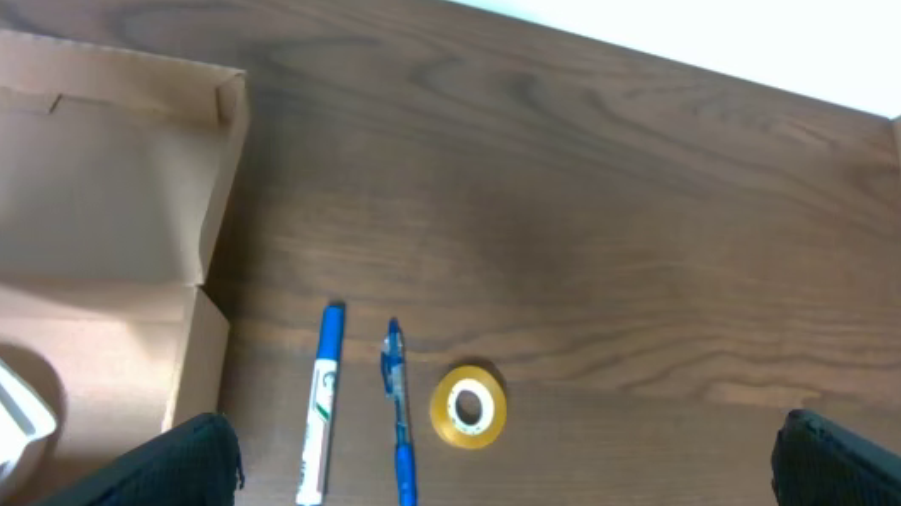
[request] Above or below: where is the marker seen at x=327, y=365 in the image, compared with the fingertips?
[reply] above
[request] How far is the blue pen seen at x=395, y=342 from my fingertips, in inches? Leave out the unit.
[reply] 12.9
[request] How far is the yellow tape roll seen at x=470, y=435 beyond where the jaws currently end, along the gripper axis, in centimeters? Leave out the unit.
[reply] 23.1
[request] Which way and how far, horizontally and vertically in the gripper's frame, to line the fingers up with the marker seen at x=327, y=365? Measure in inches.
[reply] left: 4.8, down: 6.2
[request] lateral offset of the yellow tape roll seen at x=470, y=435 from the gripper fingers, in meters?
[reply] left: 0.024
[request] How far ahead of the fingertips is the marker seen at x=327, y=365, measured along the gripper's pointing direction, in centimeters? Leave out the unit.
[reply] 24.3
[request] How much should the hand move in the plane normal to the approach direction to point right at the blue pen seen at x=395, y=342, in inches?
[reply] left: 3.2, down: 6.2
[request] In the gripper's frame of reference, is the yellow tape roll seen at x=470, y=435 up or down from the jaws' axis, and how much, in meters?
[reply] down: 0.208
